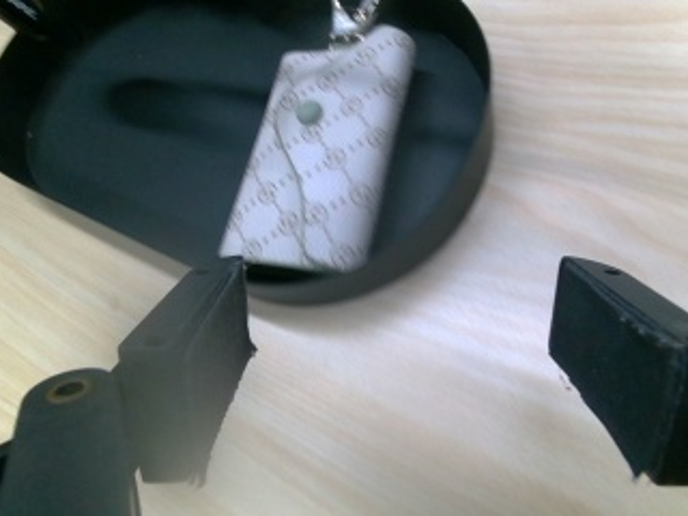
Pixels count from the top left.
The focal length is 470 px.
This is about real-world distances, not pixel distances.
Between the point at (633, 297) and the point at (450, 465), the distance is 9.5 cm.
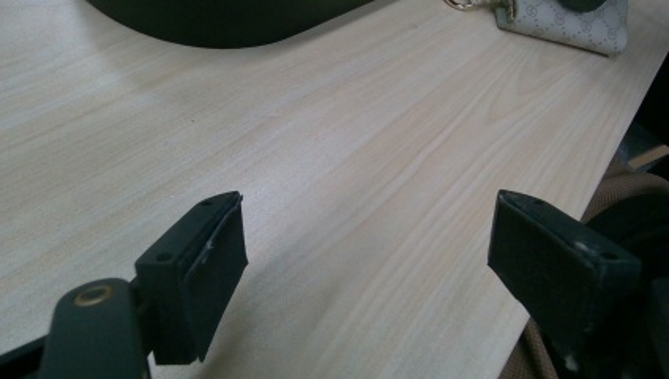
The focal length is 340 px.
Between the point at (417, 315) and the point at (403, 315), the distance is 0.6 cm.
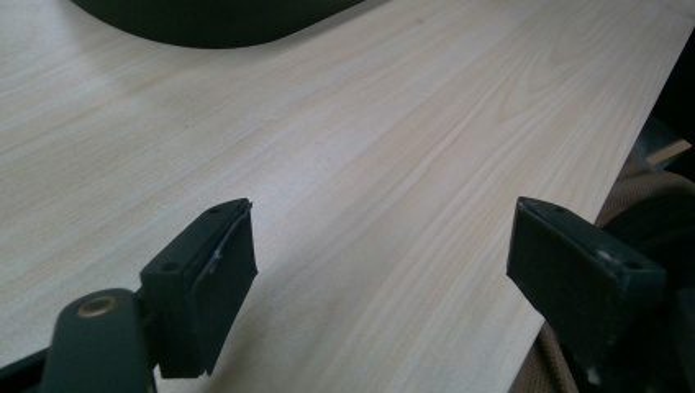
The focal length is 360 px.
Between the point at (305, 357) and the point at (430, 53), the distance is 17.9 cm.
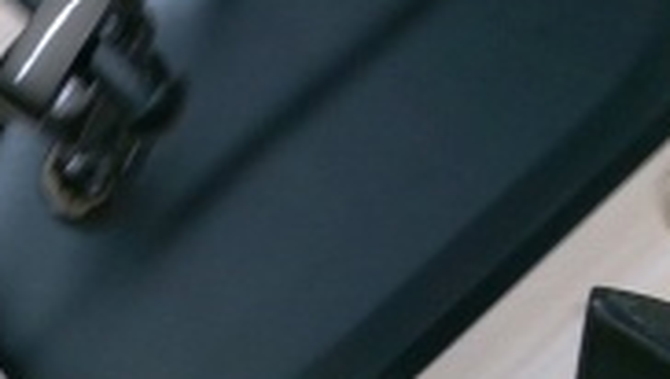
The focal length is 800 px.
Between the point at (160, 174) and the point at (358, 9), the distance is 8.8 cm.
